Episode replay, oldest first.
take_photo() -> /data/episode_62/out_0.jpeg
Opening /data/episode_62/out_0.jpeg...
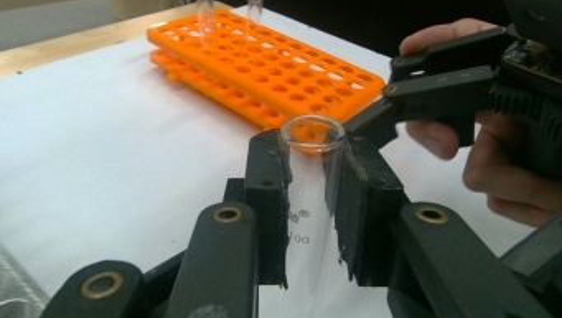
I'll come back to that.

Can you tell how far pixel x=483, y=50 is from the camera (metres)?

0.187m, roughly.

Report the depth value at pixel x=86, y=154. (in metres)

The camera is 0.297m from pixel x=86, y=154.

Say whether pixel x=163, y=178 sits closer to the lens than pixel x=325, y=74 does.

Yes.

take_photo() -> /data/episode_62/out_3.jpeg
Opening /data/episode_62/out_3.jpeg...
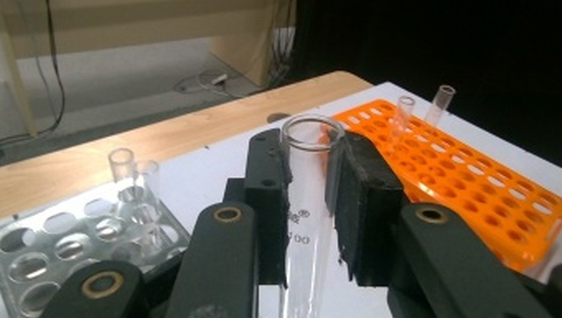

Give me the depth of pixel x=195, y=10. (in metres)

The camera is 1.579m from pixel x=195, y=10.

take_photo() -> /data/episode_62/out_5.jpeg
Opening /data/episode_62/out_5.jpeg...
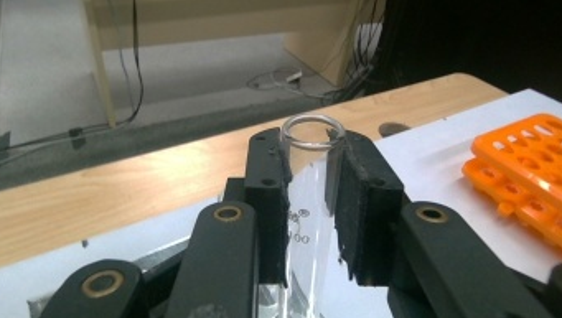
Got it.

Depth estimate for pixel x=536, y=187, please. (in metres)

That's 0.279m.

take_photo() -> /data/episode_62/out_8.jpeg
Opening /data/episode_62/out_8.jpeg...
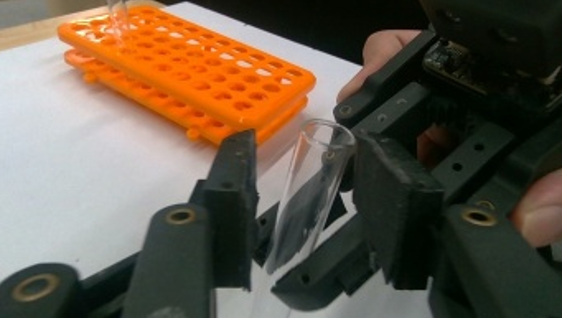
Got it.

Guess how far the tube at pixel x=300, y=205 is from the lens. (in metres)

Estimated at 0.098m.

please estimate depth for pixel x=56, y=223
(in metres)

Approximately 0.234m.

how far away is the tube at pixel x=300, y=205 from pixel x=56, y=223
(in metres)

That's roughly 0.208m.

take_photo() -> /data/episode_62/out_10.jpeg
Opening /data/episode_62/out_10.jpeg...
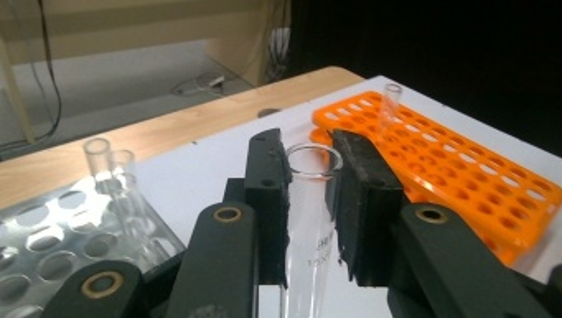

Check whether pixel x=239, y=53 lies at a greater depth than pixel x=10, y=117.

Yes.

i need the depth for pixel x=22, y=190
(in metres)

That's 0.352m.

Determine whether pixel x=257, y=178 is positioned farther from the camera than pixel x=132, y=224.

No.

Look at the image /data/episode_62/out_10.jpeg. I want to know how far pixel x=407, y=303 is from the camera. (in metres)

Roughly 0.077m from the viewpoint.

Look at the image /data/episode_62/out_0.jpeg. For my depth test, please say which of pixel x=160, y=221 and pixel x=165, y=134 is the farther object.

It would be pixel x=165, y=134.

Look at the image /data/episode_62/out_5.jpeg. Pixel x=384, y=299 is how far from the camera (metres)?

Pixel x=384, y=299 sits about 0.240m away.

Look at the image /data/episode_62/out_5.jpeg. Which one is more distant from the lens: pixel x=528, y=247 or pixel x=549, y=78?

Pixel x=549, y=78 is farther.

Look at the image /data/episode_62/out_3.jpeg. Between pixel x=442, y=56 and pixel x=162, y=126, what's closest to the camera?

Pixel x=162, y=126 is the nearer one.

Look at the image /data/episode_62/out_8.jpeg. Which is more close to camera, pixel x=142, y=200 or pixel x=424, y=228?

The nearer one is pixel x=424, y=228.

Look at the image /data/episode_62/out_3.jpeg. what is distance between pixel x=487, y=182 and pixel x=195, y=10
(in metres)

Close to 1.511m.

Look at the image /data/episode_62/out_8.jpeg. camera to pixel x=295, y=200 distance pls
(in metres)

The depth is 0.099m.

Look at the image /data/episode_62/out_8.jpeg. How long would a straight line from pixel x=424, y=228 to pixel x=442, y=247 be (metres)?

0.005m

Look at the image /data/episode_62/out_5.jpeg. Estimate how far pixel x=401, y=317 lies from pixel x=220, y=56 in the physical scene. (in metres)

Best guess: 2.197m.

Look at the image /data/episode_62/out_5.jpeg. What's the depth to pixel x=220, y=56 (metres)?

Approximately 2.138m.

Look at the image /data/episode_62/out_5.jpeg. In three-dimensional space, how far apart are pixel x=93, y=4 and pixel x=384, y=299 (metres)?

1.333m or so.

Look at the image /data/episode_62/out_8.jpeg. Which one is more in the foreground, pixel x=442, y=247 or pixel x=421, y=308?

That would be pixel x=442, y=247.

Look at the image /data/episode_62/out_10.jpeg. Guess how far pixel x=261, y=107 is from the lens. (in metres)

Approximately 0.550m.

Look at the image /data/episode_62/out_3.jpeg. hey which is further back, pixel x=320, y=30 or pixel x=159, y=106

Pixel x=159, y=106, it's more distant.

